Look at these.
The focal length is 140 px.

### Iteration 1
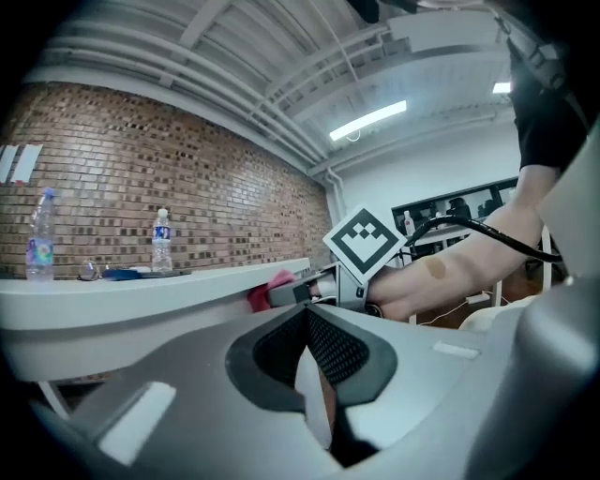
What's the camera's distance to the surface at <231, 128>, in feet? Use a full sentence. The picture puts the surface at <231, 128> at a depth of 4.7ft.
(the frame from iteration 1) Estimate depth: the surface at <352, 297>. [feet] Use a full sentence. Measured from the camera, the surface at <352, 297> is 0.4ft away.

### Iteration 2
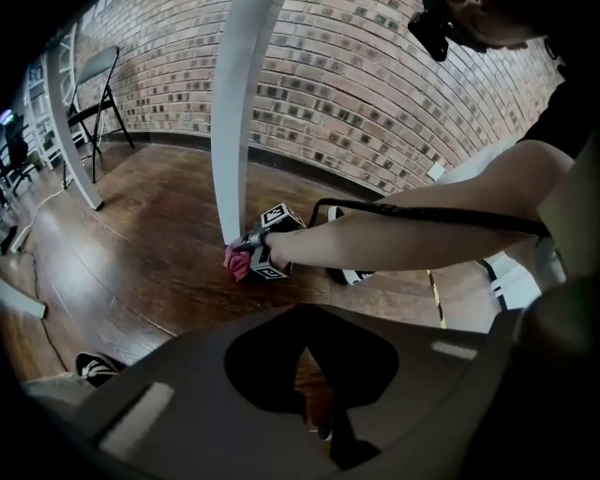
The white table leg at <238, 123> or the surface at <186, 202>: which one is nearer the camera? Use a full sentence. Between the surface at <186, 202> and the white table leg at <238, 123>, the nearer to the camera turns out to be the white table leg at <238, 123>.
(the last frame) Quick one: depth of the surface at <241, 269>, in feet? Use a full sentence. Along the camera's viewing axis, the surface at <241, 269> is 1.1ft out.
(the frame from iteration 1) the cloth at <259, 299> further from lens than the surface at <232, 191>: No
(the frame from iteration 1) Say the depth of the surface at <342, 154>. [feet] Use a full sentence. The distance between the lens and the surface at <342, 154> is 8.6ft.
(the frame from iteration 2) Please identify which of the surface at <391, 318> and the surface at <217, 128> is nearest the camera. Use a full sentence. Measured from the camera, the closer of the surface at <391, 318> and the surface at <217, 128> is the surface at <217, 128>.
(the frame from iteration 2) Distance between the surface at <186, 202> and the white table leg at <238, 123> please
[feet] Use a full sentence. The segment joining the surface at <186, 202> and the white table leg at <238, 123> has a length of 1.5ft.
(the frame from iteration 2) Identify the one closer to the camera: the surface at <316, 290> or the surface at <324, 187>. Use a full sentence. Out of the surface at <316, 290> and the surface at <324, 187>, closest to the camera is the surface at <316, 290>.
